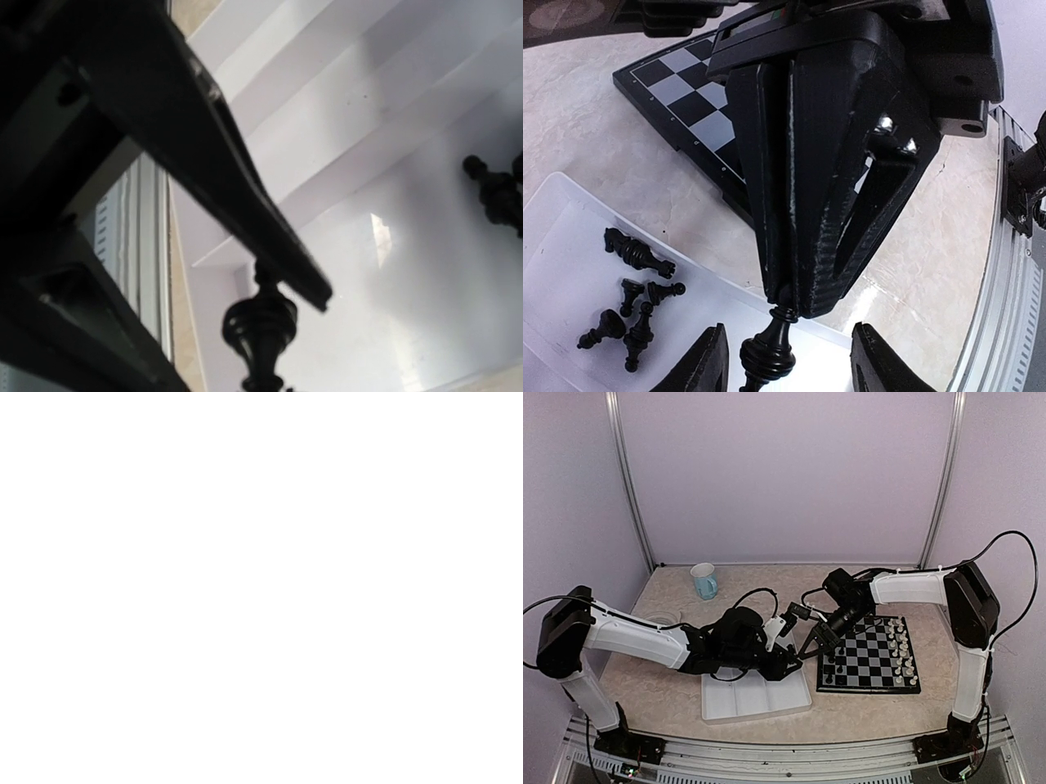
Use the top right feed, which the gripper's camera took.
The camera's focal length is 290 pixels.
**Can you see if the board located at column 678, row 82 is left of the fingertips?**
yes

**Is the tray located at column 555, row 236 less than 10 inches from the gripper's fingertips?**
yes

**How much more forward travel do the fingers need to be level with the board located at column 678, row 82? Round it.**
roughly 20 centimetres

